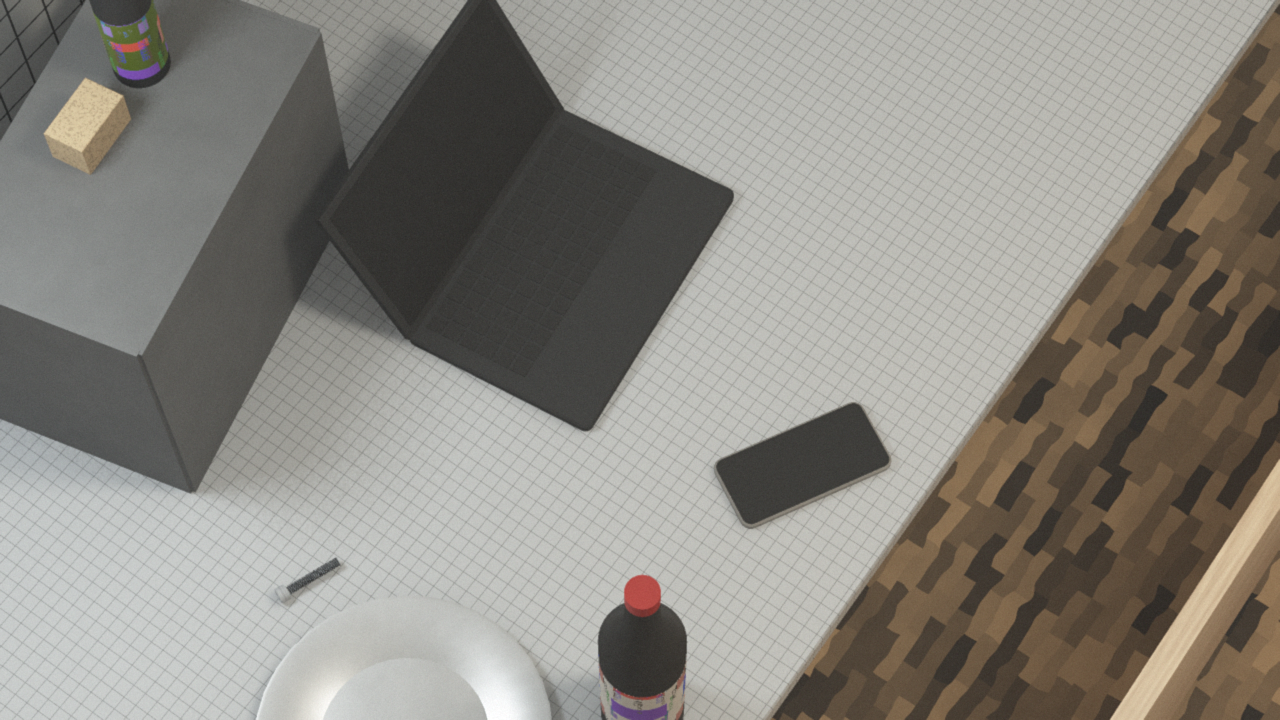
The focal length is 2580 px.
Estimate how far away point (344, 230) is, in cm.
240.8
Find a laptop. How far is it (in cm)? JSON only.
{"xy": [517, 225], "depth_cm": 256.5}
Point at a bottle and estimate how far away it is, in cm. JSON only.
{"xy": [642, 657], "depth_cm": 215.2}
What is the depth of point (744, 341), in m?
2.523
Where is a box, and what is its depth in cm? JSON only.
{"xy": [87, 126], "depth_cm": 224.1}
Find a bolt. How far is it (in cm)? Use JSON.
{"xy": [305, 580], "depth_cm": 240.1}
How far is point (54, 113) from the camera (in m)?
2.294
